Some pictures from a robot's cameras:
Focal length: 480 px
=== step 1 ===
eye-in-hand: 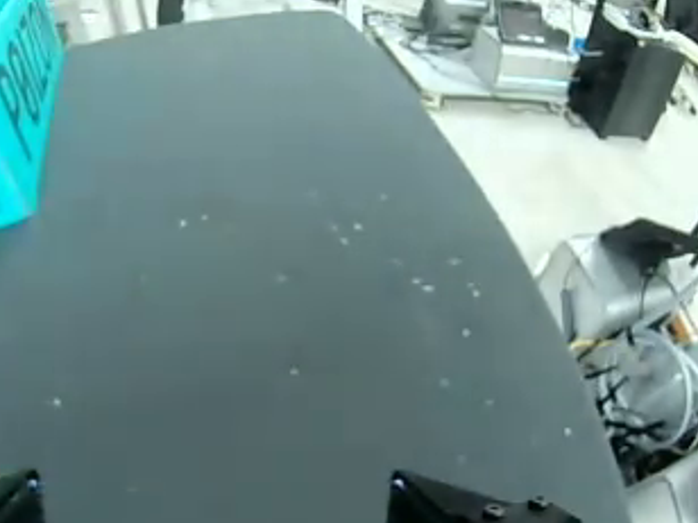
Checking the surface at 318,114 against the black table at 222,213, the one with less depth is the black table at 222,213.
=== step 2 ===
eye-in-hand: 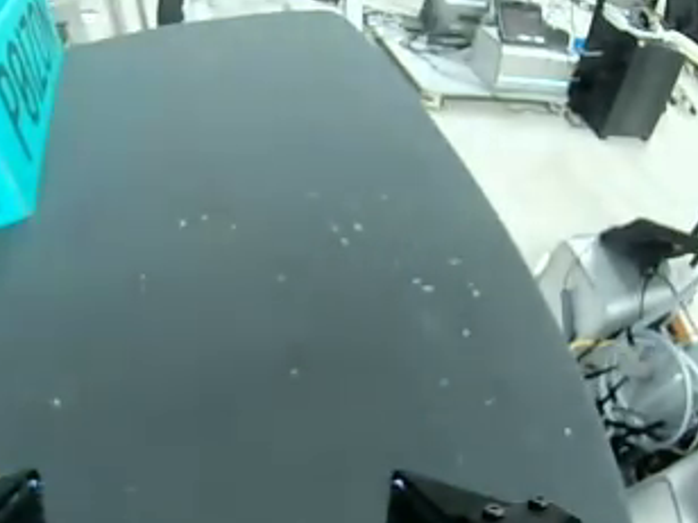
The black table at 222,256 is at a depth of 14 inches.
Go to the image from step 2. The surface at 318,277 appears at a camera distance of 14 inches.
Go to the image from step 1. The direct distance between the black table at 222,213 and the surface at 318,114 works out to 7 inches.
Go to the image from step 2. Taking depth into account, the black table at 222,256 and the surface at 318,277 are 3 inches apart.
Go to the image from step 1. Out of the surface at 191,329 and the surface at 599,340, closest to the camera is the surface at 191,329.
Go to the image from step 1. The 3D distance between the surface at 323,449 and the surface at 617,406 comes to 38 inches.
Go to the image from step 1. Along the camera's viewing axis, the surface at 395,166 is 18 inches out.
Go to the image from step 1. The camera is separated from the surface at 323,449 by 11 inches.
